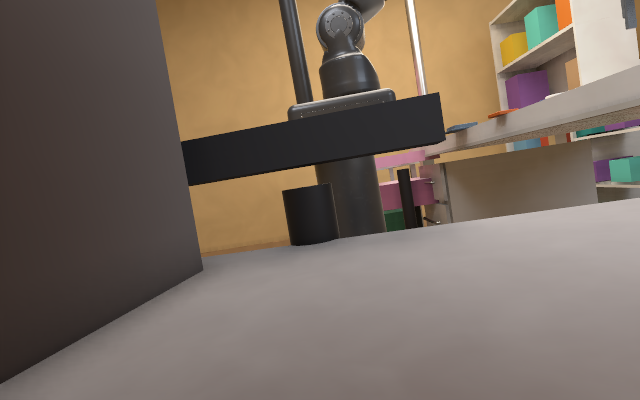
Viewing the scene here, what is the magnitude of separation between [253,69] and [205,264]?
150.21 inches

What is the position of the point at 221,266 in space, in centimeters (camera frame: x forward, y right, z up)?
(37.6, -9.9, -6.7)

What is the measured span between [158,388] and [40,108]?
0.174 meters

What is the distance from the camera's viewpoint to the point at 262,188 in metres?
3.957

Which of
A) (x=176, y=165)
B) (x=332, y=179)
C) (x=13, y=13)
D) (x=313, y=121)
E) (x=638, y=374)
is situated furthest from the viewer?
(x=332, y=179)

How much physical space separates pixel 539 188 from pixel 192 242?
172.6 cm

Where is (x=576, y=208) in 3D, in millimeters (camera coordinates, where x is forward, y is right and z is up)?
(378, 259, -9)

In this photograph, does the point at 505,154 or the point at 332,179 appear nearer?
the point at 332,179

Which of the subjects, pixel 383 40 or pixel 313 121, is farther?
pixel 383 40

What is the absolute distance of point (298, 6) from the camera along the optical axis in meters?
3.858

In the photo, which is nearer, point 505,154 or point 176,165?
point 176,165

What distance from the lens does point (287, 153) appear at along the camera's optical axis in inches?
16.40

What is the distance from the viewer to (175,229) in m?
0.334

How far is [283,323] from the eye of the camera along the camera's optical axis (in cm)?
19.0

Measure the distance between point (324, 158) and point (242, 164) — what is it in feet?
0.309

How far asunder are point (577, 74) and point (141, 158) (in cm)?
305.0

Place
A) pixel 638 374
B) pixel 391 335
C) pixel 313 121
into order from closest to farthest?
pixel 638 374, pixel 391 335, pixel 313 121

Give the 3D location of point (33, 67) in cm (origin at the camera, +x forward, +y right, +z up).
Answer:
(21.4, -16.4, 7.6)

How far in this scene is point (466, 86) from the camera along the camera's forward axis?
12.713ft

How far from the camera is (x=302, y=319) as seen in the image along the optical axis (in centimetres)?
19.1

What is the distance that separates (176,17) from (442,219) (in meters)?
3.550

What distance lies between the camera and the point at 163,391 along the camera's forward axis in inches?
5.51

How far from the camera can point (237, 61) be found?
12.777 feet
